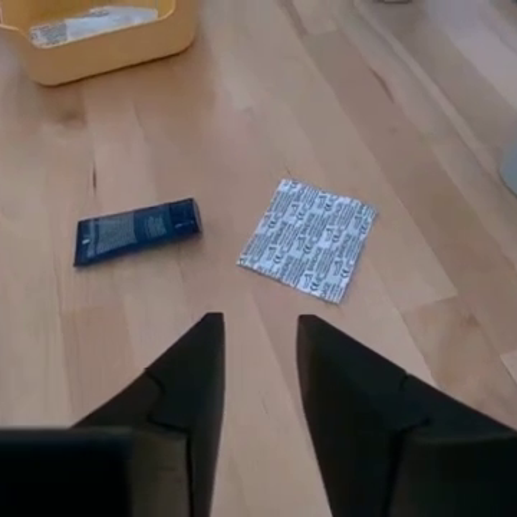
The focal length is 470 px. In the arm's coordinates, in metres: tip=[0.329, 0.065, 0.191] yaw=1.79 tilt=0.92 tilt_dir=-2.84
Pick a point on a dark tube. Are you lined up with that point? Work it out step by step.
Dark tube: at (135, 230)
Spot straight below the gripper: (274, 465)
Offset right in the picture ≈ -0.097 m
Offset up in the picture ≈ 0.166 m
Picture right, in the arm's axes = (cos(yaw), sin(yaw)) = (cos(1.79), sin(1.79)) = (-0.217, 0.976)
Picture up, in the arm's axes = (-sin(yaw), cos(yaw)) = (-0.976, -0.217)
Move = offset right × picture right + offset up × picture up = -0.097 × (-0.217, 0.976) + 0.166 × (-0.976, -0.217) = (-0.141, -0.131) m
New position = tip + move = (0.329, 0.065) + (-0.141, -0.131) = (0.188, -0.066) m
Distance to move = √((-0.141)² + (-0.131)²) = 0.192 m
Lined up (within 0.02 m)? 0.192 ≥ 0.02, so no
